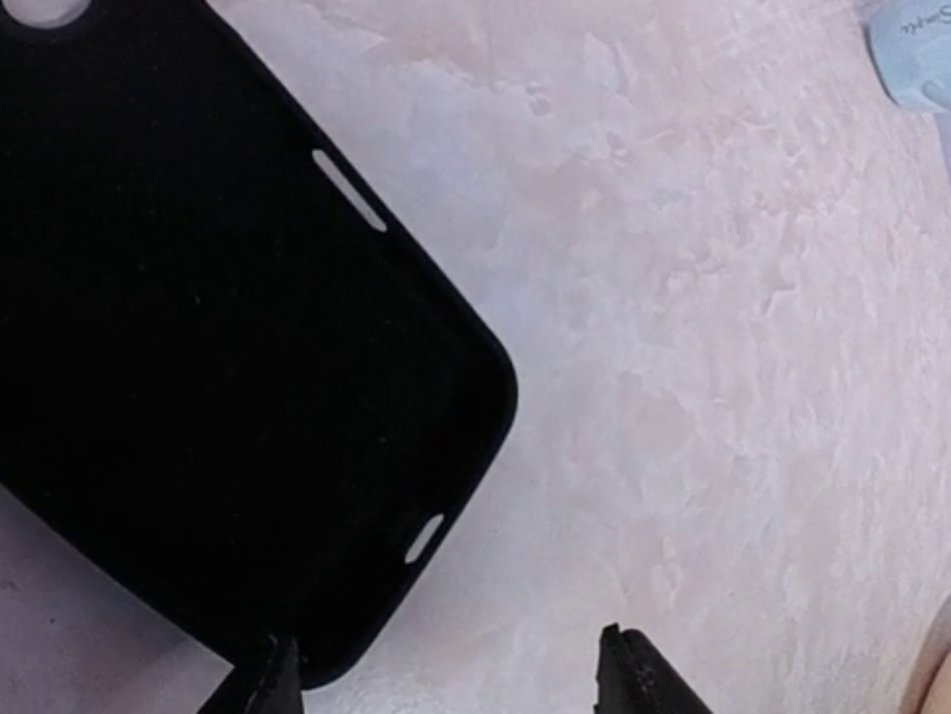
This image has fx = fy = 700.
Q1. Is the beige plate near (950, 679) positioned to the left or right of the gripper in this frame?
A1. Right.

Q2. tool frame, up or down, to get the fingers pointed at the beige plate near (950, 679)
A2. Down.

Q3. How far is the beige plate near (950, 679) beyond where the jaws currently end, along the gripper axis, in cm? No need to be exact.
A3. Approximately 10 cm.

